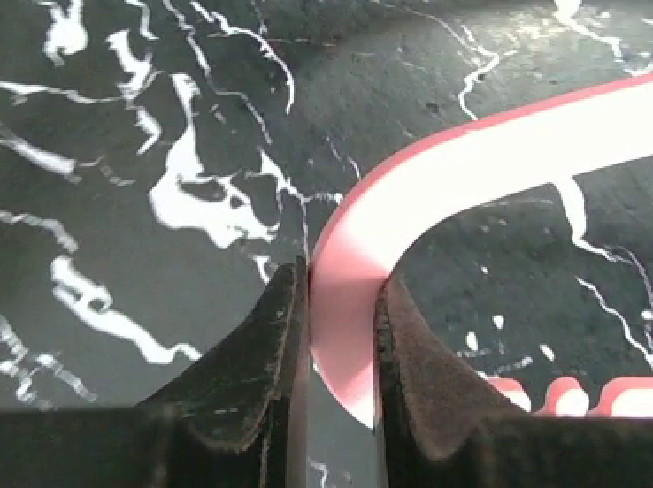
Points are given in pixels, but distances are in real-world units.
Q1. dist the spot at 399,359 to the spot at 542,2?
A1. 134mm

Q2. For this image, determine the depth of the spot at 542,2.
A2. 188mm

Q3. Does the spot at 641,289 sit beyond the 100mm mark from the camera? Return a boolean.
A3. true

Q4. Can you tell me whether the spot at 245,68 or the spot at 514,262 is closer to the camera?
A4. the spot at 245,68

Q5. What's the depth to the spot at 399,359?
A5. 95mm

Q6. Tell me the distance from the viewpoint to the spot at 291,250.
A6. 225mm

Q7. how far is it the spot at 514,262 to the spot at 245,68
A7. 108mm

